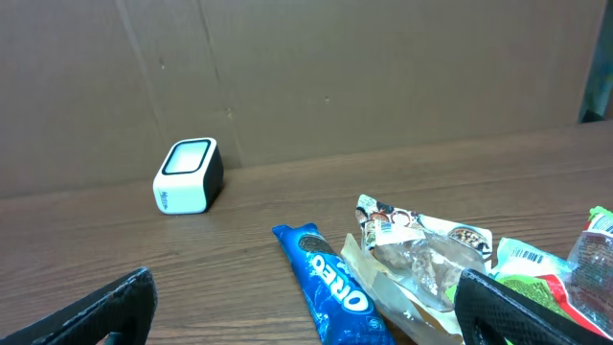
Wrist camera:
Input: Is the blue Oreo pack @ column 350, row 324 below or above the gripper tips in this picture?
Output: Below.
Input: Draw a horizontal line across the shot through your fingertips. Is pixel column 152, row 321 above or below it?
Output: Below.
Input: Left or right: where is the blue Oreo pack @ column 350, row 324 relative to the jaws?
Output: Right.
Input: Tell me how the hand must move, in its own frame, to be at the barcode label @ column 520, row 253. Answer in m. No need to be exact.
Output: Right by 0.20 meters, down by 0.11 meters and forward by 0.16 meters.
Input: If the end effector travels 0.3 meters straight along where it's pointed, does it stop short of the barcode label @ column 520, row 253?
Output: Nope.
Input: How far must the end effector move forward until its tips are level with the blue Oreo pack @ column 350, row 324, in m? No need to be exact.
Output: 0.10 meters.
